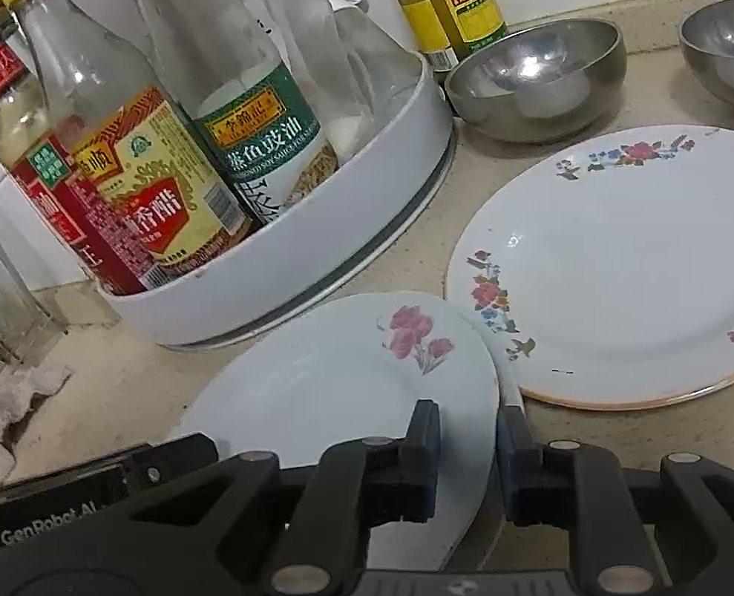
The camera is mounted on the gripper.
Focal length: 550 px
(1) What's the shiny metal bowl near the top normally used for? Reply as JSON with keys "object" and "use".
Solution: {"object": "metal bowl", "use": "holding or mixing food"}
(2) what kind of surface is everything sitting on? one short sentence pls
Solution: It's a beige speckled countertop.
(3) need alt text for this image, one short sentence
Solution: A black gripper reaches toward a flower-patterned plate on a kitchen counter, with sauce bottles and metal bowls behind.
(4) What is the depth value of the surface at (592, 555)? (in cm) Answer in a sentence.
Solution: Seen from the camera, the surface at (592, 555) lies at a depth of 6.0 centimeters.
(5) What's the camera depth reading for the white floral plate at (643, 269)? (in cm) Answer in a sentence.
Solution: The estimated depth of the white floral plate at (643, 269) from the camera is 22.0 centimeters.
